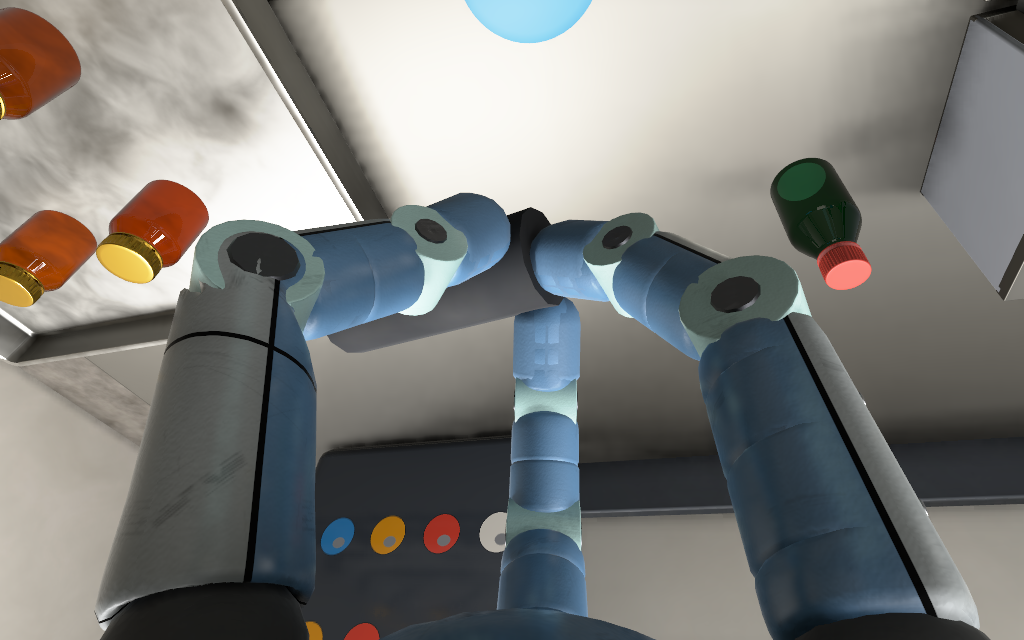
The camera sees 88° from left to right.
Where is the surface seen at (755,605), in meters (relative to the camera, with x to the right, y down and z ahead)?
(0.338, 0.396, 0.732)

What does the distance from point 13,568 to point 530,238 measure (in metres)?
3.381

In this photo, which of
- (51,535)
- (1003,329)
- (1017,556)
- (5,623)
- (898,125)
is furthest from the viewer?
(51,535)

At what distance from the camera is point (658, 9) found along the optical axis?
405 mm

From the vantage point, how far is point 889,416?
2.471 ft

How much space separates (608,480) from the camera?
89.7 cm

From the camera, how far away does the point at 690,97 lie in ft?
1.482

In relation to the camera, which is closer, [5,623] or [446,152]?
[446,152]

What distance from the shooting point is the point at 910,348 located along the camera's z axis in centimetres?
64.9

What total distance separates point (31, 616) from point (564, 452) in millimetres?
3449

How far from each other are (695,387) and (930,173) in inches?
14.67

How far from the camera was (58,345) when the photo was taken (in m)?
0.755

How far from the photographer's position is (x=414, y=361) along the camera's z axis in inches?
29.95

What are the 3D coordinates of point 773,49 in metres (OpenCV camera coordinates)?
(0.207, -0.215, 0.419)

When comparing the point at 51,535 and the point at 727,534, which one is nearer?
the point at 727,534

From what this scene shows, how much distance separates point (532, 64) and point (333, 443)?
763 mm

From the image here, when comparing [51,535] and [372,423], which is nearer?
[372,423]

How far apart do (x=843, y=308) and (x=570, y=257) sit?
0.620 metres

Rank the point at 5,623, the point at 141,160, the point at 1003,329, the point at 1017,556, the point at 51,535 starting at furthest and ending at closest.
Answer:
1. the point at 51,535
2. the point at 5,623
3. the point at 1017,556
4. the point at 1003,329
5. the point at 141,160

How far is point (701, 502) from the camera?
828 millimetres

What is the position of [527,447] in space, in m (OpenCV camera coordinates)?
(0.004, 0.032, 0.133)

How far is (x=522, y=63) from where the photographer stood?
444mm

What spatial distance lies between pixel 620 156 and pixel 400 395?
1.676 ft
